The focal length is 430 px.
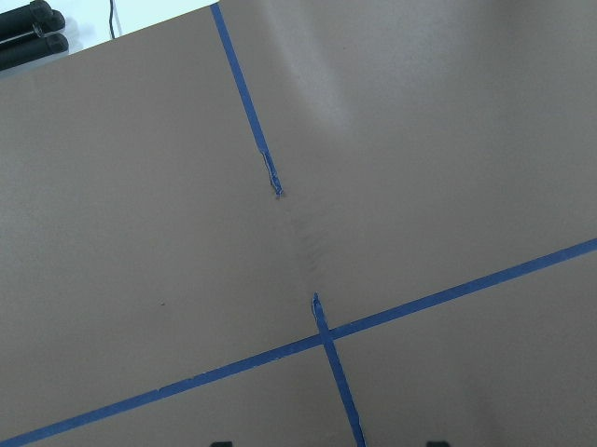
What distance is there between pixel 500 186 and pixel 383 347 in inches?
7.67

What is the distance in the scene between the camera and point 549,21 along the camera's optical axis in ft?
1.521

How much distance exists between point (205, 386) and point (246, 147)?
24.5 cm

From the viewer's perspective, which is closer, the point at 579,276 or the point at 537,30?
the point at 579,276

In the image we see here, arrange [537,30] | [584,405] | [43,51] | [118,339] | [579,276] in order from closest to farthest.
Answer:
[584,405] < [579,276] < [118,339] < [537,30] < [43,51]

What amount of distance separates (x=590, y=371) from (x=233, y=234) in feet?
1.148

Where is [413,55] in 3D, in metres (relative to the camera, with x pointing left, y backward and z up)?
(-0.125, -0.471, 0.186)

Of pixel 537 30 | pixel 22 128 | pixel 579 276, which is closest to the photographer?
pixel 579 276

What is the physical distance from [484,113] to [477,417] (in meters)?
0.295

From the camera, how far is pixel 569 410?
373mm

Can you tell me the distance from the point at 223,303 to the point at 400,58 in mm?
322

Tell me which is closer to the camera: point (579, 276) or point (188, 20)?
point (579, 276)

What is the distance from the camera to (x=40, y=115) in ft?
1.647

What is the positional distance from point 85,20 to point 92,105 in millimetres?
235

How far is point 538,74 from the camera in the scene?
451 millimetres

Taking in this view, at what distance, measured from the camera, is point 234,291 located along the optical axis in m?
0.430

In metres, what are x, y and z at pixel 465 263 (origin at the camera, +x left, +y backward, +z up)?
(-0.158, -0.413, -0.035)

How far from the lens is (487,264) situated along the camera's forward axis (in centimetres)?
41.0

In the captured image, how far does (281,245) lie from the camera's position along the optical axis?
43.6 centimetres

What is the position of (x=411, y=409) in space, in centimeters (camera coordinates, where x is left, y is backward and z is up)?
(-10.1, -38.7, -16.4)

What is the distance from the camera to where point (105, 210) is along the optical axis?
46.5cm

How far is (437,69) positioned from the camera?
464mm

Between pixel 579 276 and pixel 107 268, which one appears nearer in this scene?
pixel 579 276
